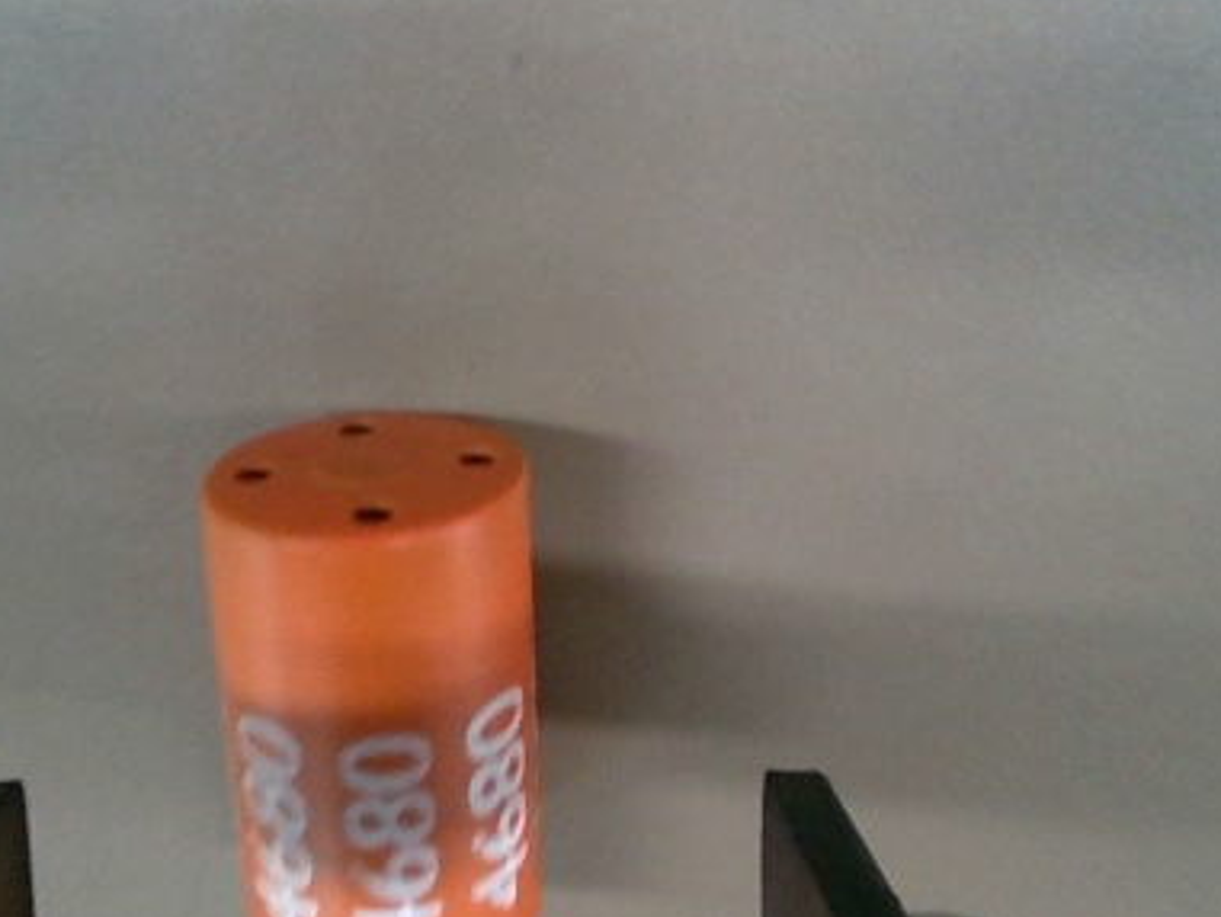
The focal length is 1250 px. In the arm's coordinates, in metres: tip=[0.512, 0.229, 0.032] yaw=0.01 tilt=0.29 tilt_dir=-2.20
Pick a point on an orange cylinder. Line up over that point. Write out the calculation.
Orange cylinder: at (379, 755)
Spot straight below the gripper: (403, 804)
Error right in the picture: about -0.002 m
Error up in the picture: about 0.010 m
Picture right, in the arm's axes = (cos(yaw), sin(yaw)) = (cos(0.01), sin(0.01)) = (1.000, 0.010)
Picture up, in the arm's axes = (-sin(yaw), cos(yaw)) = (-0.010, 1.000)
Move = error right * picture right + error up * picture up = -0.002 * (1.000, 0.010) + 0.010 * (-0.010, 1.000) = (-0.002, 0.010) m
New position = tip + move = (0.512, 0.229) + (-0.002, 0.010) = (0.510, 0.239) m
Length of the move = sqrt((-0.002)^2 + 0.010^2) = 0.010 m
Lined up already (within 0.02 m)? 0.010 < 0.02, so yes
